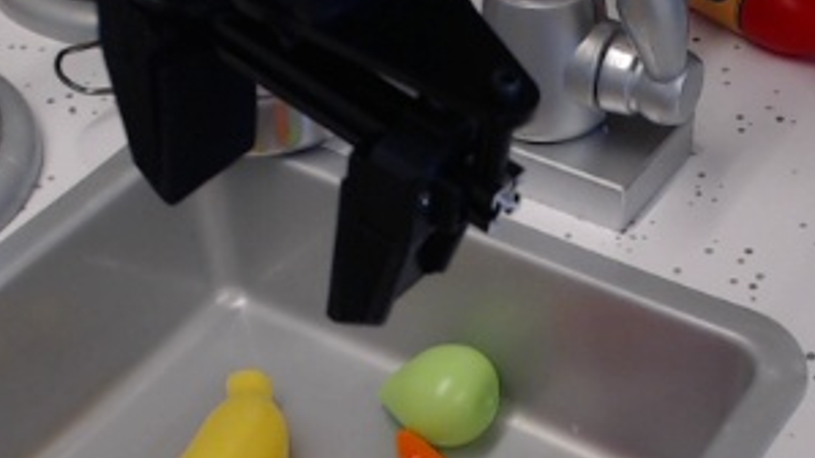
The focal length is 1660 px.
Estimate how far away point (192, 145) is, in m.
0.350
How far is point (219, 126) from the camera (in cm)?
35.4
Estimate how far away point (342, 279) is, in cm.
32.0
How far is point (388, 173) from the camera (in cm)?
29.1
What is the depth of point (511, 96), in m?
0.282
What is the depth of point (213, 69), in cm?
34.0
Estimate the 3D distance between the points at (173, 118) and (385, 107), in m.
0.060
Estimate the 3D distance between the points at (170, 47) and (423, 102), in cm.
6.3
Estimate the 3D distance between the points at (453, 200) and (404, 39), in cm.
3.0
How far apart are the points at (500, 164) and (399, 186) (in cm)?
1.9
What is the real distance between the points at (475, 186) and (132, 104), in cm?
8.1
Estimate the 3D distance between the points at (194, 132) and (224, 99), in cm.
1.0
